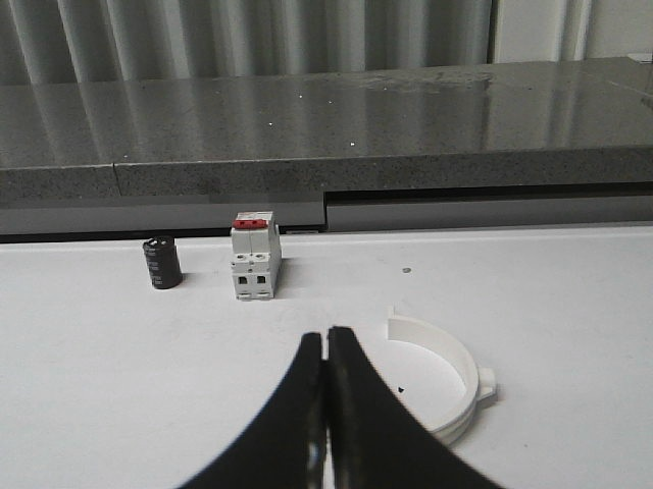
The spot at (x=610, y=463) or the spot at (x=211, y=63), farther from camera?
the spot at (x=211, y=63)
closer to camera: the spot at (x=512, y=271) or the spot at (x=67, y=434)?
the spot at (x=67, y=434)
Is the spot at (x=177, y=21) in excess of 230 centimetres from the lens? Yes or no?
no
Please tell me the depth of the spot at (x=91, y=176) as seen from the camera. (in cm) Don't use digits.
fifty-five centimetres
